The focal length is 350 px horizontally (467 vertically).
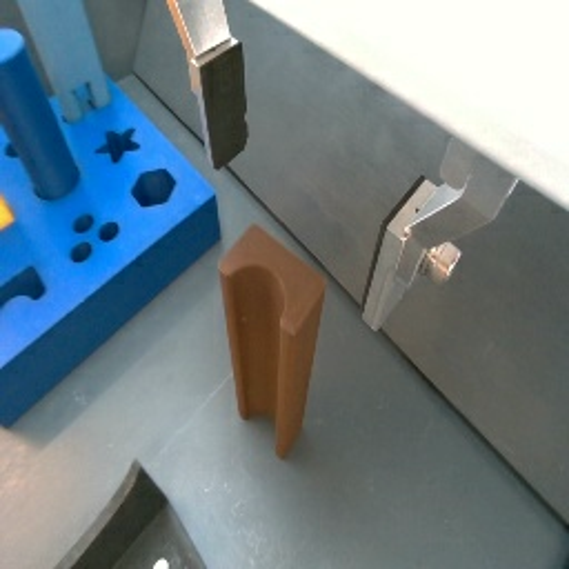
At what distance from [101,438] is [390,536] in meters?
0.233

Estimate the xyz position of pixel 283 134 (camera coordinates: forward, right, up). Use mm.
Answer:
(375, 6, 122)

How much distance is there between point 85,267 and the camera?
29.4cm

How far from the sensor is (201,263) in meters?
0.363

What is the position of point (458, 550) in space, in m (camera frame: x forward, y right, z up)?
(0.250, 0.132, -0.146)

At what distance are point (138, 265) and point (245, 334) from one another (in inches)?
5.82

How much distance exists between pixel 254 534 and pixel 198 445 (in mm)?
67

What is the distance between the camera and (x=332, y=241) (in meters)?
0.348

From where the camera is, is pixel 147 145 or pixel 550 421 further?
pixel 147 145

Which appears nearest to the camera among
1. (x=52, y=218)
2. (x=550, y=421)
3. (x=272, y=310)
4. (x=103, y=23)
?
(x=272, y=310)

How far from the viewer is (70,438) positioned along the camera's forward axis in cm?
27.9

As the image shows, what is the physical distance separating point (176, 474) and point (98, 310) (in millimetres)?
124

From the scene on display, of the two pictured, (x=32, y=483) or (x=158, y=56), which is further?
(x=158, y=56)

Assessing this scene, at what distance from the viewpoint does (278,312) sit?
0.604ft

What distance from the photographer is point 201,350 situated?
1.043 feet

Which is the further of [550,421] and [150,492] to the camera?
[550,421]

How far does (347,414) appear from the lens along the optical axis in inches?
11.58

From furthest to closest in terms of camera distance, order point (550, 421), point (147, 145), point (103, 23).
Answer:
point (103, 23)
point (147, 145)
point (550, 421)

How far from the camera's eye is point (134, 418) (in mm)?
288

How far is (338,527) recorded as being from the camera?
0.255 metres

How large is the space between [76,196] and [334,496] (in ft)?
1.013

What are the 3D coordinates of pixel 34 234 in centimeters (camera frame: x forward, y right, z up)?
(31.0, -22.0, 3.4)

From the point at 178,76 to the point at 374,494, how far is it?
436mm
